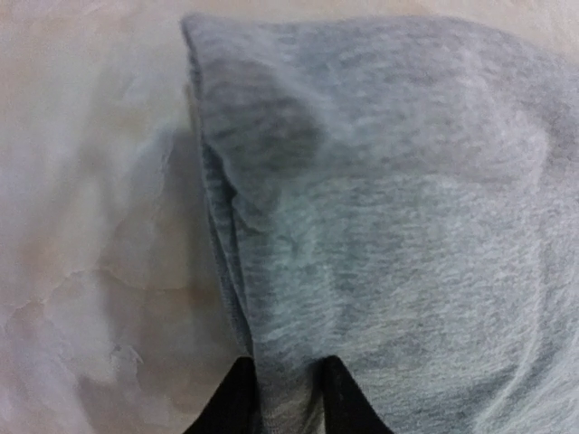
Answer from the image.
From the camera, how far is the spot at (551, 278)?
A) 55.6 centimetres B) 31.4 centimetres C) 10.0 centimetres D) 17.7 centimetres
C)
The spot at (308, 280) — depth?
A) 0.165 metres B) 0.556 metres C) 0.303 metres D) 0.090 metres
D)
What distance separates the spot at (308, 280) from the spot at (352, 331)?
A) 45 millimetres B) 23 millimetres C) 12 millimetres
B)
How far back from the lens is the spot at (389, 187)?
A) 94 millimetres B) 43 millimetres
A)
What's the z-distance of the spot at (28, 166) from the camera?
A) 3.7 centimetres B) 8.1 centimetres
B)
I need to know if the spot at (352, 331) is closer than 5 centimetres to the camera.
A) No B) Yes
A)
